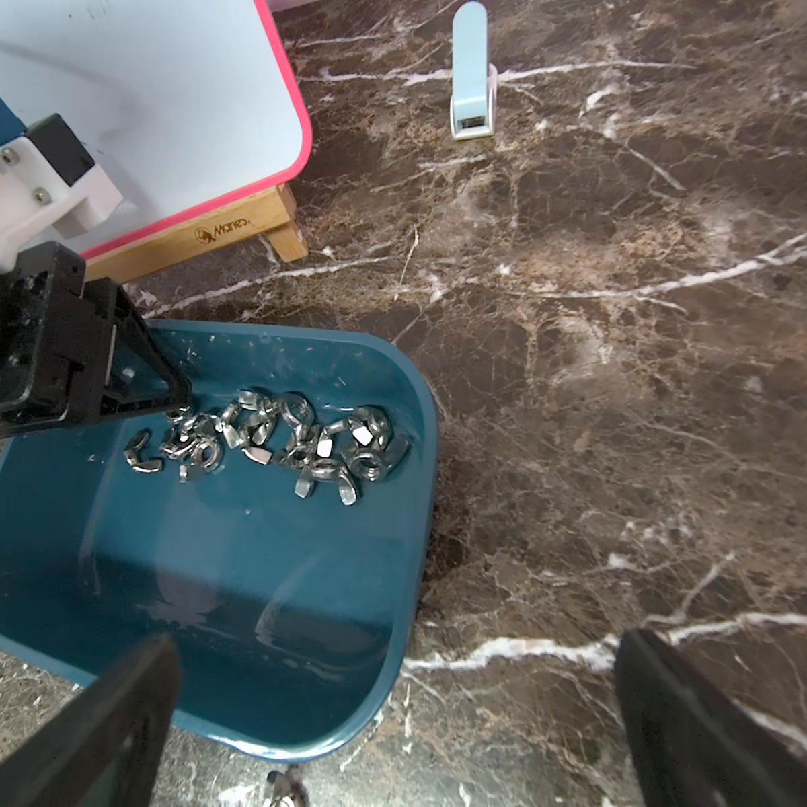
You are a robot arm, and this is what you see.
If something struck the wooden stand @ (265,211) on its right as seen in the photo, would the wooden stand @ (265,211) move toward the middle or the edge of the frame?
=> the edge
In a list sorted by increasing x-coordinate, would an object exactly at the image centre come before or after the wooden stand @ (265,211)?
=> after
